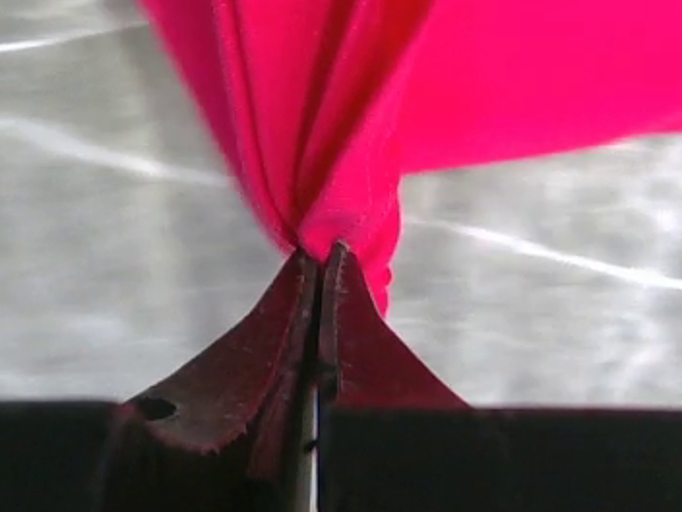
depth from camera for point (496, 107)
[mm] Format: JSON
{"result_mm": 217}
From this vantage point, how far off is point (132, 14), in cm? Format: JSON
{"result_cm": 18.2}
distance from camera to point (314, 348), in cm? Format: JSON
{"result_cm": 10.1}
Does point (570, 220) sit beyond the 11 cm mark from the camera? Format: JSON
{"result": true}
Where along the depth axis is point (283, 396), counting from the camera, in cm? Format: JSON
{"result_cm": 8.5}
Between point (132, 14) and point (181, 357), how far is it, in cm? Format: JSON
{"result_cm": 10.4}
